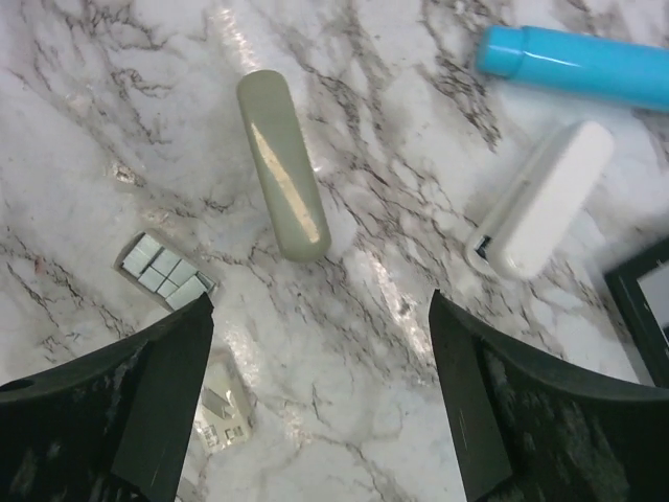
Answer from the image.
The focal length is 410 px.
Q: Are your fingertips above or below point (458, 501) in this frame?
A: above
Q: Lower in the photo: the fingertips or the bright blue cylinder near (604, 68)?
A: the fingertips
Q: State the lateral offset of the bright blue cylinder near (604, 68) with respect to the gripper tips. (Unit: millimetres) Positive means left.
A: -163
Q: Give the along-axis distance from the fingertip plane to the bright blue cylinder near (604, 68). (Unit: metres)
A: 0.151
